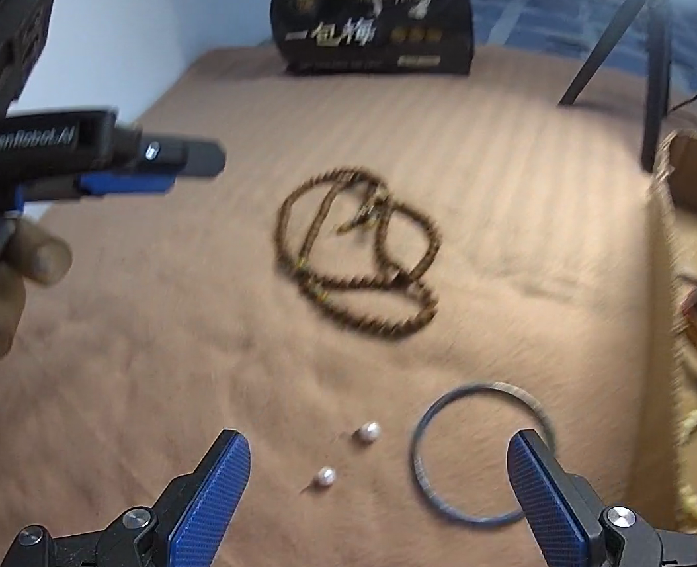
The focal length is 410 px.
What's the camera depth reading for the spot at [340, 364]? No need to be exact. Close to 22 centimeters.
Give an estimate of the distance between the spot at [645, 408] and the spot at [184, 339]. No need to be exact. About 27 centimeters.
I need to know: is the spot at [184, 339] over 10 centimeters from the camera? yes
